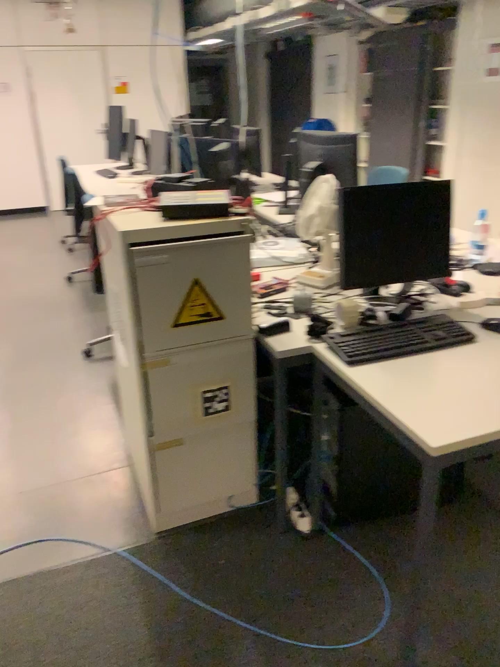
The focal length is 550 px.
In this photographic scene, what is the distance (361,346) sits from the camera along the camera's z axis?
1.67 meters

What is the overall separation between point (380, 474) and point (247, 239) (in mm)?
981

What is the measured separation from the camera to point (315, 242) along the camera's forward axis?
2.17 meters

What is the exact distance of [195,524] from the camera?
2.04 m

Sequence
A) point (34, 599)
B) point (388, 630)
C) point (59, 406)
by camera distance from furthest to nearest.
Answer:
point (59, 406) > point (34, 599) > point (388, 630)

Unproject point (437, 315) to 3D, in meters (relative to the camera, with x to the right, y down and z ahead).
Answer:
(0.66, -0.04, 1.92)

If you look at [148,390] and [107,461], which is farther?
[107,461]

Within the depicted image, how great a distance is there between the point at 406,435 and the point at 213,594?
90 centimetres

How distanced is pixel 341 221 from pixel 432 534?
3.76ft

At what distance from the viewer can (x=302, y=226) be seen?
2203 mm

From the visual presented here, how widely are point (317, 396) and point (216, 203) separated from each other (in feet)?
2.45

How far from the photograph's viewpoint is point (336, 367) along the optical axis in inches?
62.7

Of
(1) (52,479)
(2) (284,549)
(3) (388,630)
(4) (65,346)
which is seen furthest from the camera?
(4) (65,346)

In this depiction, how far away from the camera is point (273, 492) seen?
2191 mm

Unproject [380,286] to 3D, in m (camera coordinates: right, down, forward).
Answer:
(0.49, -0.15, 2.05)

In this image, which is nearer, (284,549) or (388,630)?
(388,630)

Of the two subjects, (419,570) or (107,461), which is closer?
(419,570)

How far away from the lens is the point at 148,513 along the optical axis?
6.57ft

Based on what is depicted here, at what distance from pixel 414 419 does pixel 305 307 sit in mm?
774

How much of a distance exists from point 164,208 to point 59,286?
3.26m

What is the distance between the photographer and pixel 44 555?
6.32ft

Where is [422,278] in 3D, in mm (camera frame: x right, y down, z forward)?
(633, -174, 2027)

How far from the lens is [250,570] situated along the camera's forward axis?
1.84 metres
